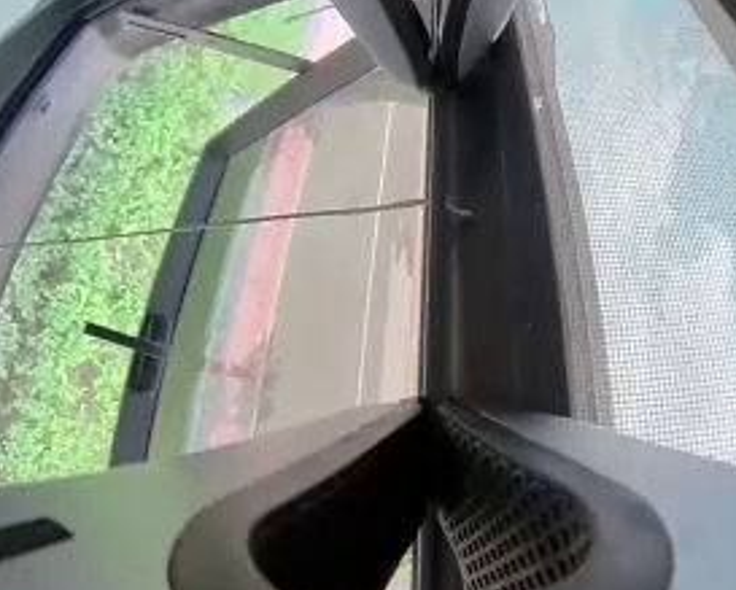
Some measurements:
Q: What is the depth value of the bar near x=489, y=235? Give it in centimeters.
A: 12.3
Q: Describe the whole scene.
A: A gripper with dark, textured pads is at a dark window frame, with an open pane and bright green plants on the left. Beyond the glass are a grey-brown paved area and a reddish strip. A fine mesh screen fills the right side, with pale blue and white behind it.
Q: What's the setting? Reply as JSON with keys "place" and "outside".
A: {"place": "beside an open window", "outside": "green plants and a paved area"}
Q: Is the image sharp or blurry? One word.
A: Blurry
